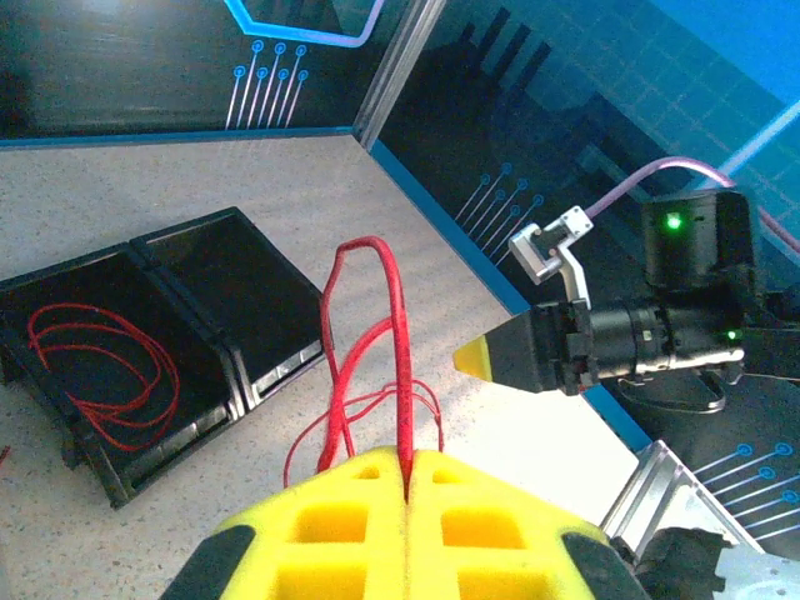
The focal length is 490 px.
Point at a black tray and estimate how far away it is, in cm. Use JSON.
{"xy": [248, 294], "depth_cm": 54.1}
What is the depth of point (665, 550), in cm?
42.4
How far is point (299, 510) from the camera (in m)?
0.069
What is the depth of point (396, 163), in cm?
91.3
